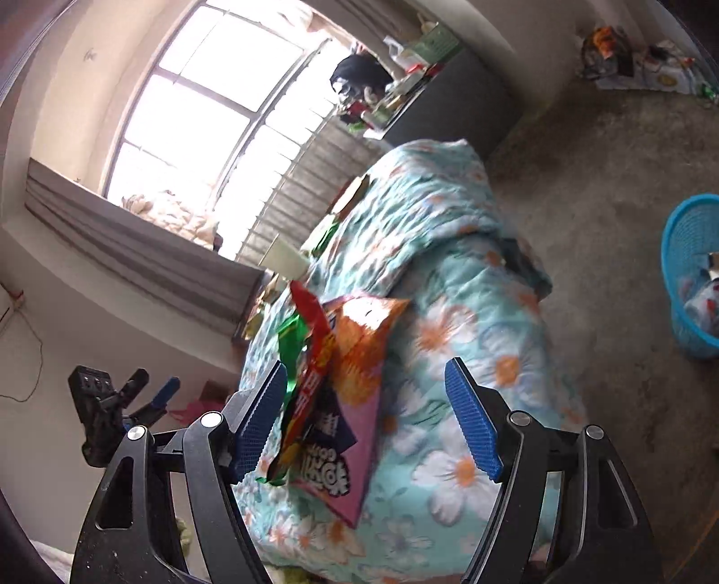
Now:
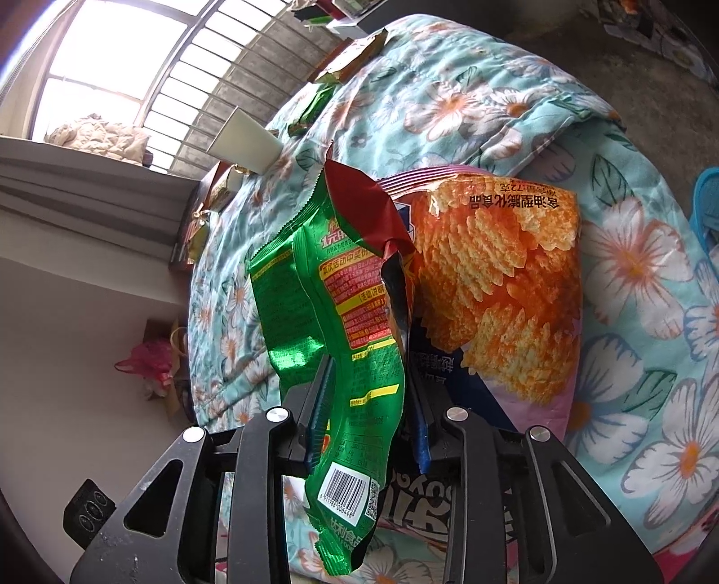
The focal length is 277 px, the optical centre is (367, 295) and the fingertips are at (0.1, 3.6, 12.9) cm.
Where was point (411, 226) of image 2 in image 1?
[335, 325]
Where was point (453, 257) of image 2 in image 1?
[341, 340]
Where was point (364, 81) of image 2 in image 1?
[348, 224]
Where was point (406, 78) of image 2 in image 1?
[366, 224]
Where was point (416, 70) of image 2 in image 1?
[372, 217]
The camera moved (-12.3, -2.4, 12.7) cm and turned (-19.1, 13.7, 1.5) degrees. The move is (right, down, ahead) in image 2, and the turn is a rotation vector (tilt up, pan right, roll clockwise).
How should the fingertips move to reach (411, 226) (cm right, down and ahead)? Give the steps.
Same point in image 1: (335, 325)
Lens distortion: small
With the camera's turn undone = (335, 325) rotated by (19.1, -13.7, -1.5) degrees = (262, 232)
Parallax in x = 262 − 411 = -149 px
Pixels from centre = 262 − 367 = -105 px
Depth = (focal length × move right − pixels from centre × move ahead) ÷ parallax = (277 × (-12.3) − (-105) × 12.7) ÷ (-149) = (-3407.1 − (-1333.5)) ÷ (-149) = -2073.6 ÷ (-149) = 13.9 cm
Right of the camera = (x − centre x) × depth ÷ focal length = (411 − 367) × 13.9 ÷ 277 = 2.2 cm
Down from the camera = (y − centre y) × depth ÷ focal length = (226 − 295) × 13.9 ÷ 277 = -3.5 cm
Offset = (right, down, depth) − fingertips = (2.2, -3.5, 13.9) − (0.1, 3.6, 12.9) = (2.1, -7.1, 1.0) cm
Between the fingers? no
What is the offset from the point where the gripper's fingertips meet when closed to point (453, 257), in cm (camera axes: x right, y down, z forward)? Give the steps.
Same point in image 1: (341, 340)
Lens distortion: small
With the camera's turn undone = (341, 340) rotated by (19.1, -13.7, -1.5) degrees = (271, 248)
Parallax in x = 271 − 453 = -182 px
Pixels from centre = 271 − 367 = -96 px
Depth = (focal length × move right − pixels from centre × move ahead) ÷ parallax = (277 × (-12.3) − (-96) × 12.7) ÷ (-182) = (-3407.1 − (-1219.2)) ÷ (-182) = -2187.9 ÷ (-182) = 12.0 cm
Right of the camera ≈ 3.9 cm
Down from the camera ≈ -1.7 cm
Offset = (right, down, depth) − fingertips = (3.9, -1.7, 12.0) − (0.1, 3.6, 12.9) = (3.8, -5.3, -0.9) cm
Between the fingers? no
